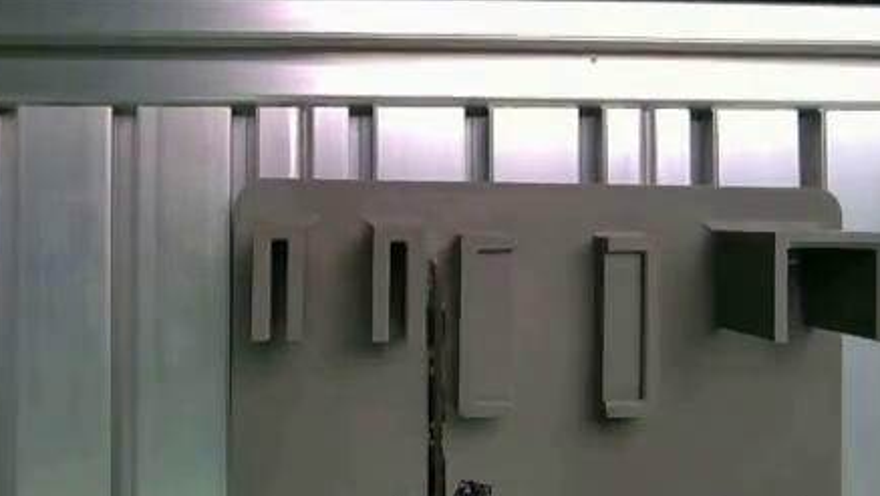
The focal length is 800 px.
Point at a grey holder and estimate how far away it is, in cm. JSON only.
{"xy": [623, 402], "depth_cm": 25.6}
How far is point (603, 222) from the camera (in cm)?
26.8
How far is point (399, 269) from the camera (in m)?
0.25
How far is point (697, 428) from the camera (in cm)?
26.8
